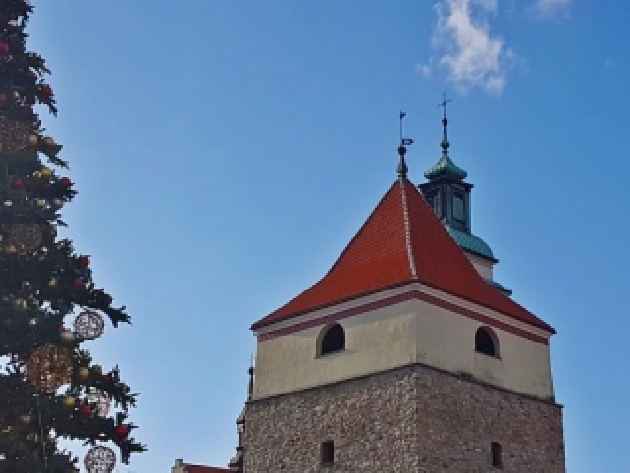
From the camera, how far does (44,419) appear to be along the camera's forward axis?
35.7 ft

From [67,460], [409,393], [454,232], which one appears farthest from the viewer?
[454,232]

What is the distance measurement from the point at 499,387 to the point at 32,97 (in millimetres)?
27379

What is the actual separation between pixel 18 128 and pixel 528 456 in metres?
28.9

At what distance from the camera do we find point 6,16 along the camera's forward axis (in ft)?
41.2

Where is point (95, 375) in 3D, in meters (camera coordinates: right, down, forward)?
(-2.04, 1.30, 11.19)

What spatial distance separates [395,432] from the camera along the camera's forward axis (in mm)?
34840

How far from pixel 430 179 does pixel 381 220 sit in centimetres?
989

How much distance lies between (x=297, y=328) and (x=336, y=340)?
1.63 m

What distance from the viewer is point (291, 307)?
39.5 meters

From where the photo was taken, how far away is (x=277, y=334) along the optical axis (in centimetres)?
3960

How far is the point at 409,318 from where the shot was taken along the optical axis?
1407 inches

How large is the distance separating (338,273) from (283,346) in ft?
10.1

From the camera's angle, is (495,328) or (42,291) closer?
(42,291)

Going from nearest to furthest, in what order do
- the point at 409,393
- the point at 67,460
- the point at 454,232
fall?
the point at 67,460 < the point at 409,393 < the point at 454,232

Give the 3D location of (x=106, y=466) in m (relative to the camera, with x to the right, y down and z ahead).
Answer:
(-1.92, 2.13, 11.18)

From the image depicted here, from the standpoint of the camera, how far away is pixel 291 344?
128ft

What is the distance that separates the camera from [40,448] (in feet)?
35.6

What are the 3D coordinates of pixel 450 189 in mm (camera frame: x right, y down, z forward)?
(5808, -2009, 50520)

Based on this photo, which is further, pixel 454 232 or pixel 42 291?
pixel 454 232

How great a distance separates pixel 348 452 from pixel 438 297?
5463mm

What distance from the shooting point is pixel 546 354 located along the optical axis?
40.4 m

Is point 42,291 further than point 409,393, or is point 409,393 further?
point 409,393
